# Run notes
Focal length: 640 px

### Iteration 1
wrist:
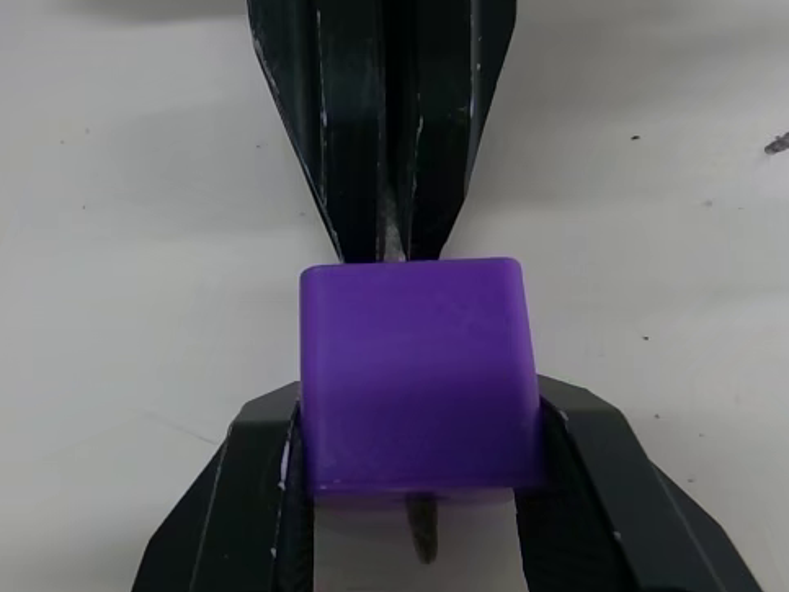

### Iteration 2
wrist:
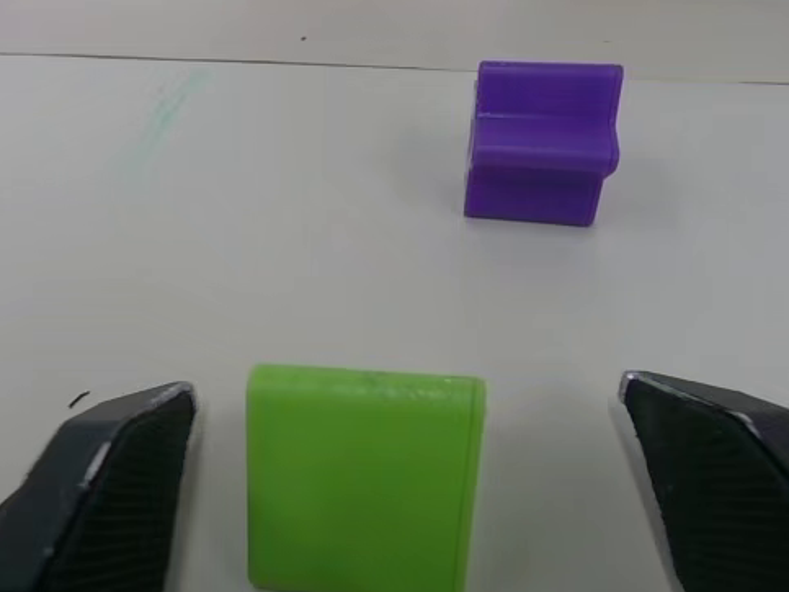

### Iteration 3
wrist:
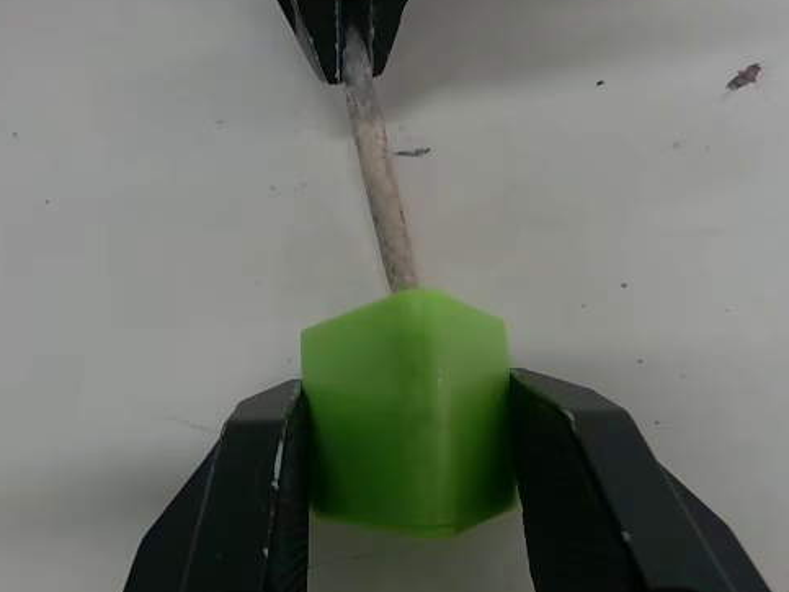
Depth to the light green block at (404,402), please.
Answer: approx. 80 mm
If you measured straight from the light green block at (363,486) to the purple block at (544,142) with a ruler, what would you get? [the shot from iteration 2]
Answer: approx. 91 mm
